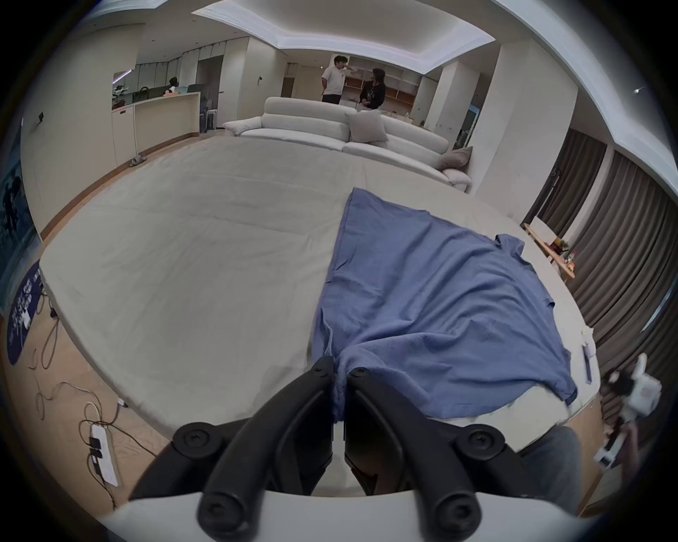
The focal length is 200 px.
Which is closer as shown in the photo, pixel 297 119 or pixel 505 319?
pixel 505 319

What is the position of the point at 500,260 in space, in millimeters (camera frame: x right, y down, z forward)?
(444, -31, 435)

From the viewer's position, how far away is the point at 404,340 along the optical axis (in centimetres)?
22.1

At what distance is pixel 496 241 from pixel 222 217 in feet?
2.45

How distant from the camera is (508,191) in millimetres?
1454

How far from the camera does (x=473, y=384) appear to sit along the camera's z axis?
0.20m

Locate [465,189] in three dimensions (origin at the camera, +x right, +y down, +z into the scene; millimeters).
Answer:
(1316, -857, 1708)

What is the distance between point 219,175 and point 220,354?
49.7 cm

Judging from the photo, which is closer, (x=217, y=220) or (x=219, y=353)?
(x=219, y=353)

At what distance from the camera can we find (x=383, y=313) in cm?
25.6

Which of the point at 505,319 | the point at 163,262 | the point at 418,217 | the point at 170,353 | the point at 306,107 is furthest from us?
the point at 306,107

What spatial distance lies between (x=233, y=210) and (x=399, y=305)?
34.3 centimetres

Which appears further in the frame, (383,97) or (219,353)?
(383,97)

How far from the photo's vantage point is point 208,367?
16.3 centimetres

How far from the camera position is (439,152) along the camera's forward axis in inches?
77.57

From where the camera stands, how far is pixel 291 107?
184.4 cm

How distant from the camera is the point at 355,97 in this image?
4029 mm

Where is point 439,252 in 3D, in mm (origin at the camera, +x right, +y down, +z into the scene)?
(209, -41, 382)

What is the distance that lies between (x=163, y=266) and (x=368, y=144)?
89.59 inches

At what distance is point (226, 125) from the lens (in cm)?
152.1

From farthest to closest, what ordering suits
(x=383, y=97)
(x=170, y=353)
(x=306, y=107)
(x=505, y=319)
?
1. (x=383, y=97)
2. (x=306, y=107)
3. (x=505, y=319)
4. (x=170, y=353)

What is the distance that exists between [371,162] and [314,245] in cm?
72.6

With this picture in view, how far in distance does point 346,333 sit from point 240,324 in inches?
4.82
